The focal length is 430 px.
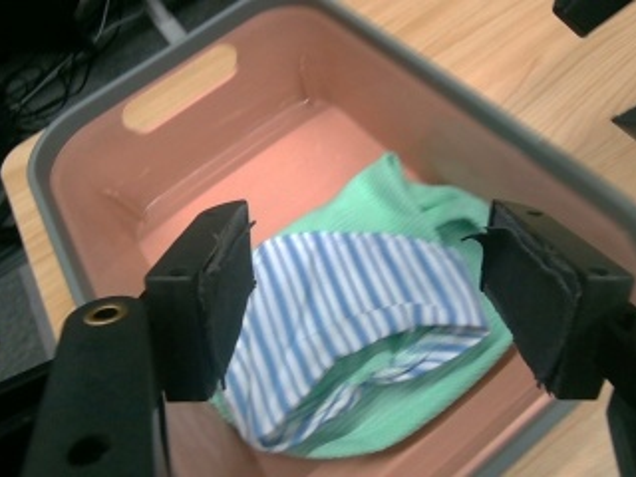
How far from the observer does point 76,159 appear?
261 mm

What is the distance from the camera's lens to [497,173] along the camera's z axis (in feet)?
0.672

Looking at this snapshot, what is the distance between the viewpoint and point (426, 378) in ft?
0.694

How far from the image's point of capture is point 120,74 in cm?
151.2

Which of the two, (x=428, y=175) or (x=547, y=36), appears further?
(x=547, y=36)

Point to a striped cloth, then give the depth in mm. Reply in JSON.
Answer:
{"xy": [354, 299], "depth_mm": 227}

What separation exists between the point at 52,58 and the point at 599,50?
6.073ft

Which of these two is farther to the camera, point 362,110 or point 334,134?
point 334,134

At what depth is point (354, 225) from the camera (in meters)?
0.248

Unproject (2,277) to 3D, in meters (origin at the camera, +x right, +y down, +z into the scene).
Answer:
(-0.852, 0.106, 1.202)

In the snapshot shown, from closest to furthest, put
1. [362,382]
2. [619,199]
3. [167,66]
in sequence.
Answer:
[619,199]
[362,382]
[167,66]

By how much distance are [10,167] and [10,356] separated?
0.921 meters

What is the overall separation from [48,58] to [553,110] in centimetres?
186.5

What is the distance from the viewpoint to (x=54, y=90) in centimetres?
155.1

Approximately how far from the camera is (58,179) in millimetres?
248

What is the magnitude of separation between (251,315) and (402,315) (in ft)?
0.252

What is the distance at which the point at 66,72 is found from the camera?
1586mm

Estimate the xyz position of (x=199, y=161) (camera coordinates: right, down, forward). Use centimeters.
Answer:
(-8.6, -5.6, 31.8)
